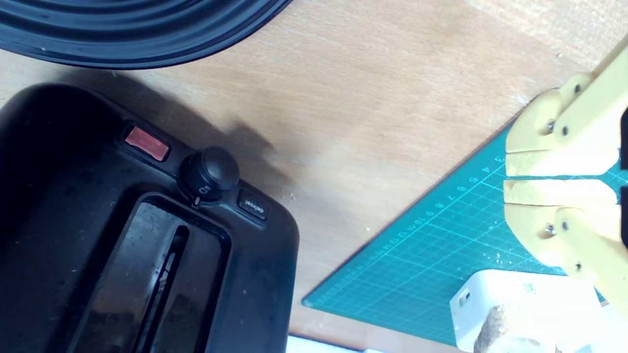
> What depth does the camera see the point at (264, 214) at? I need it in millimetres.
289 millimetres or so.
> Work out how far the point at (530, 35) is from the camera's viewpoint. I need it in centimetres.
It's about 21.7 centimetres away.
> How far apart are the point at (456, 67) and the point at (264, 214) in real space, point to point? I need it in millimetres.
About 169 millimetres.
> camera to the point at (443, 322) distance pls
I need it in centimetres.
About 54.1 centimetres.
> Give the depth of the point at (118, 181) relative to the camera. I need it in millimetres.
Its depth is about 217 millimetres.
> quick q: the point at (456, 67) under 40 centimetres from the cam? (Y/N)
Y
